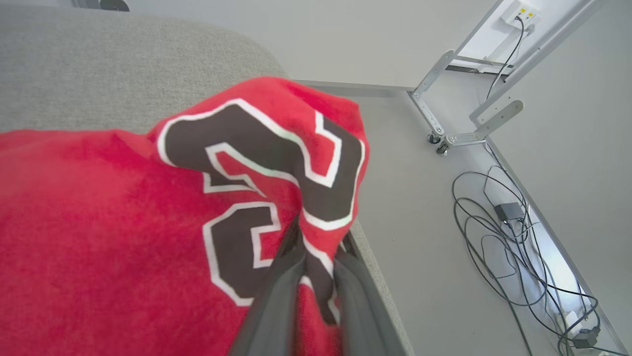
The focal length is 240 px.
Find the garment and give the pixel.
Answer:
[98, 222]

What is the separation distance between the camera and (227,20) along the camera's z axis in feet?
1.75

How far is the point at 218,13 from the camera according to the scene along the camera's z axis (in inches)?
20.38
